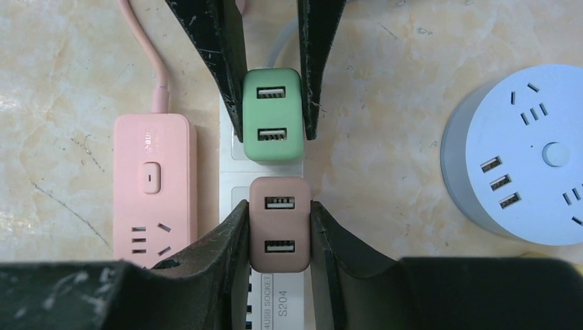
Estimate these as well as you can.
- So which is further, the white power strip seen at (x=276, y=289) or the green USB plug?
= white power strip
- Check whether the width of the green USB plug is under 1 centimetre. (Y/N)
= N
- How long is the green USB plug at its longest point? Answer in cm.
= 3.9
